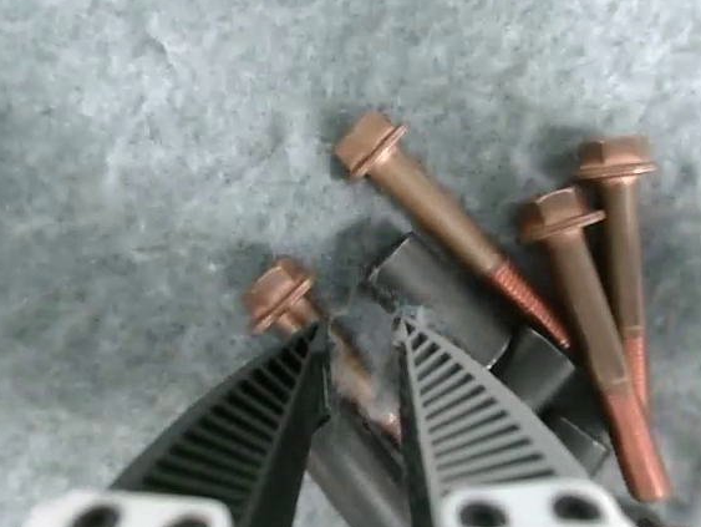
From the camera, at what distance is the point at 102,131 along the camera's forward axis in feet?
0.48

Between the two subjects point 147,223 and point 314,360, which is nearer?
point 314,360

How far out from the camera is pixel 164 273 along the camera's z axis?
148 millimetres

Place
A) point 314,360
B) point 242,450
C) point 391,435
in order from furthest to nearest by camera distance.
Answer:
point 391,435, point 314,360, point 242,450

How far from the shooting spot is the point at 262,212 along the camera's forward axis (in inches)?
5.83

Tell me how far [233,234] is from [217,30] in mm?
54

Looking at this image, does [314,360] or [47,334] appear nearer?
[314,360]

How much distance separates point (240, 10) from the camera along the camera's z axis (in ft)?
0.49

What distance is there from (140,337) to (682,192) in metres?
0.15

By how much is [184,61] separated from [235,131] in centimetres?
2.3

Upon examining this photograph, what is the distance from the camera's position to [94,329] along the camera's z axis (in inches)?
5.79

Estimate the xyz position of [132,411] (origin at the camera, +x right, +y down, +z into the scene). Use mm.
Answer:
(-57, 39, 147)

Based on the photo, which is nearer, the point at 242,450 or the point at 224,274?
the point at 242,450

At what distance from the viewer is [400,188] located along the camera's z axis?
0.14 m

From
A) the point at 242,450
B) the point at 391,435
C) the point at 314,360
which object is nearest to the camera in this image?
the point at 242,450

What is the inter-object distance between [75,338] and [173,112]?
64 millimetres

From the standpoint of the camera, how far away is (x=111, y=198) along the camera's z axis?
0.15 metres

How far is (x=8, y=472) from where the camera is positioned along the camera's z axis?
146 millimetres

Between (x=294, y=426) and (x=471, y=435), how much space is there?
33mm

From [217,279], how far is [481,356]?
0.230 feet

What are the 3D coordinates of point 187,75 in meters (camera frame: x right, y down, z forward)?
(-0.043, -0.050, 0.148)

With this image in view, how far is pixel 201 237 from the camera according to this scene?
0.15m

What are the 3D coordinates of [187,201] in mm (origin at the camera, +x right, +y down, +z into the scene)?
(-43, -16, 148)
